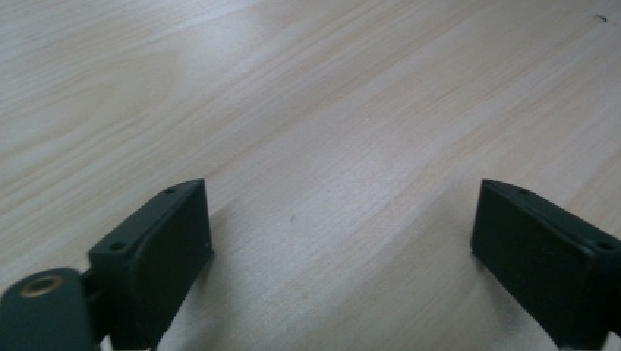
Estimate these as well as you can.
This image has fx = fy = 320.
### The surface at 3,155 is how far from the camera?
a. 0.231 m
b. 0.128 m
b

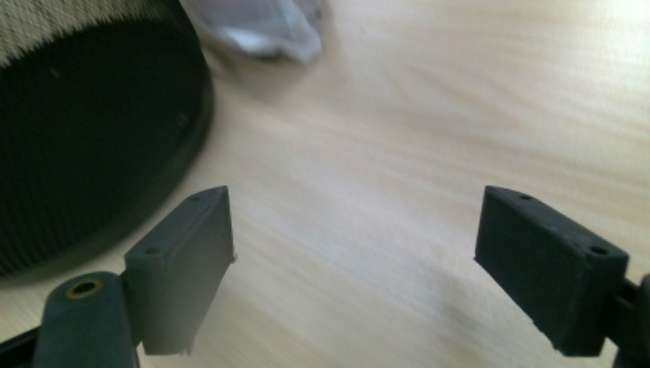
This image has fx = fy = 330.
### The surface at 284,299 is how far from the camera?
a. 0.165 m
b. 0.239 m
a

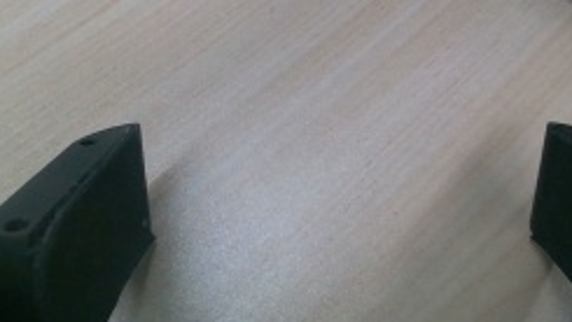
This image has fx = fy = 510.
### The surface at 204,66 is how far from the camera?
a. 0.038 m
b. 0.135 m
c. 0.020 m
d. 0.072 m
b

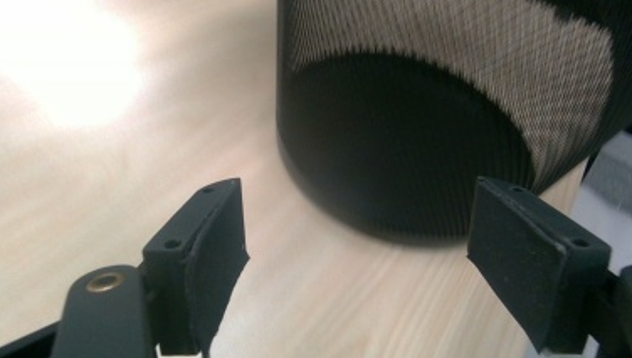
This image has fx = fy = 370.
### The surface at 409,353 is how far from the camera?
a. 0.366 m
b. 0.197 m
b

